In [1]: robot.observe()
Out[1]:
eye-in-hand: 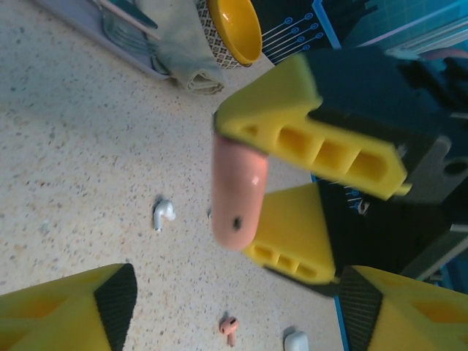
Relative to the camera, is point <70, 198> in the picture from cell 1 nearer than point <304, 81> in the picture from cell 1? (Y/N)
N.
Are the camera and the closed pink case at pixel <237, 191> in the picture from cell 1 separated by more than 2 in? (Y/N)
Y.
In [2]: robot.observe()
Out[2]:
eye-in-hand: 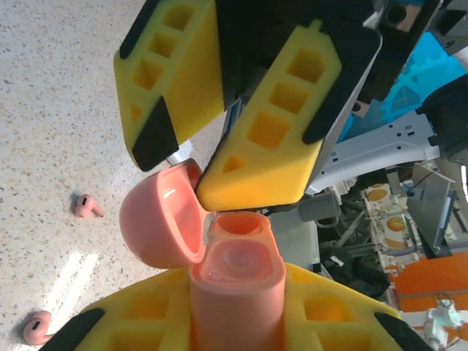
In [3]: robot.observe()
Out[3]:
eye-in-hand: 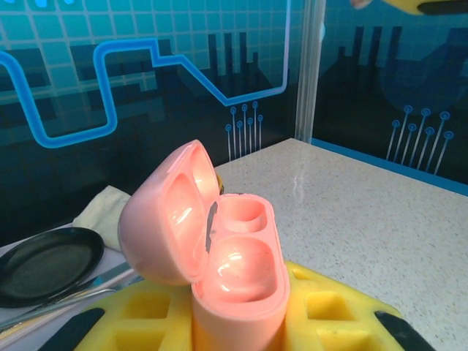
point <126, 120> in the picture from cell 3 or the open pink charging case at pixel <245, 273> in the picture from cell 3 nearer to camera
The open pink charging case at pixel <245, 273> in the picture from cell 3.
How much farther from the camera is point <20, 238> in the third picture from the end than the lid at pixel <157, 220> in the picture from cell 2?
5.2 in.
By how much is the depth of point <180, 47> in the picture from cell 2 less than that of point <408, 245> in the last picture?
13.6 in.
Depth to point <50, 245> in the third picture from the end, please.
7.8 in.
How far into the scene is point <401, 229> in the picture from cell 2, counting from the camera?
137.6 in.
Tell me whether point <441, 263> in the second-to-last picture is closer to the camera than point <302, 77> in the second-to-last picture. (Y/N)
N.
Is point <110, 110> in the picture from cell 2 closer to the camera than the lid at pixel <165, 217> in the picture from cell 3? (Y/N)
N.
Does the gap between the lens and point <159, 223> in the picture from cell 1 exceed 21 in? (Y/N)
N.
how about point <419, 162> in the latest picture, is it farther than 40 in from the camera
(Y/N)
N.
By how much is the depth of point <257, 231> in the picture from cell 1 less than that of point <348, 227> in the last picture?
13.1 in.
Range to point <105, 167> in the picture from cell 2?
12.7 in.
